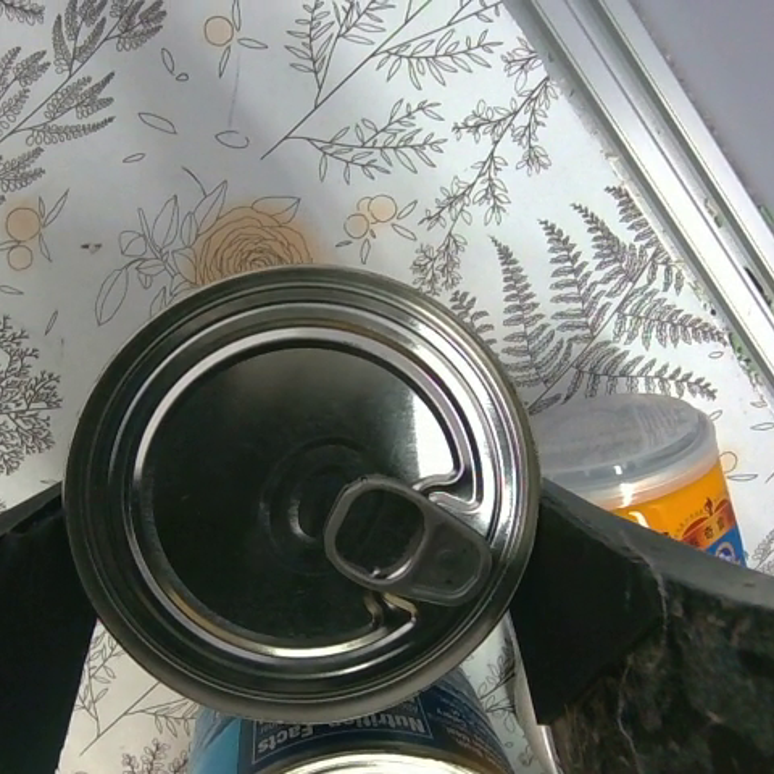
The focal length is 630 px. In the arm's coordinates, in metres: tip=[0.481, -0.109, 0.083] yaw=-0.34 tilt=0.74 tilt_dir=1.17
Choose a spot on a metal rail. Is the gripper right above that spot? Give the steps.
Metal rail: at (690, 178)
Going straight down, the gripper lands at: (306, 473)
Gap right in the image ≈ 0.152 m
Gap up in the image ≈ 0.088 m
Image right, in the arm's axes = (cos(yaw), sin(yaw)) = (cos(-0.34), sin(-0.34)) = (0.943, -0.333)
Image up, in the arm's axes = (-sin(yaw), cos(yaw)) = (0.333, 0.943)
Move = gap right · image right + gap up · image up = 0.152 · (0.943, -0.333) + 0.088 · (0.333, 0.943) = (0.173, 0.032) m
New position = tip + move = (0.481, -0.109) + (0.173, 0.032) = (0.654, -0.077) m
Length of the move = √(0.173² + 0.032²) = 0.176 m
Lined up (within 0.02 m)? 0.176 ≥ 0.02, so no
